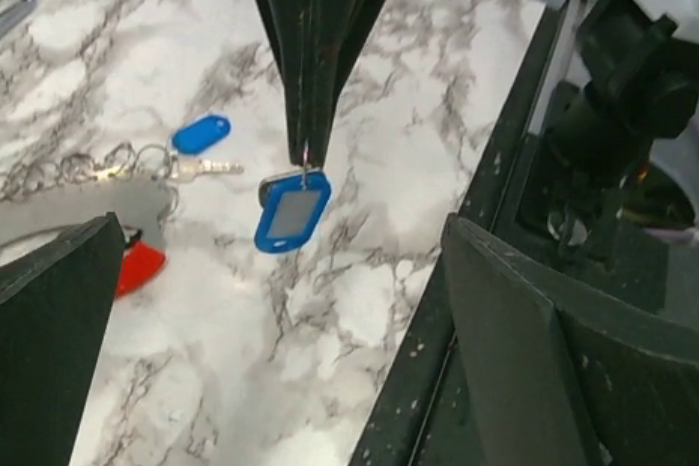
- Assuming the blue tag @ 214,128 and the light-blue-tagged key @ 296,197 were identical in real size, which would cover more pixels, the blue tag @ 214,128 or the light-blue-tagged key @ 296,197?
- the light-blue-tagged key
- Measuring the gap starting at the gripper and ending at the blue tag @ 214,128, which direction would the ruler point, from the camera's view, right or left?
- left
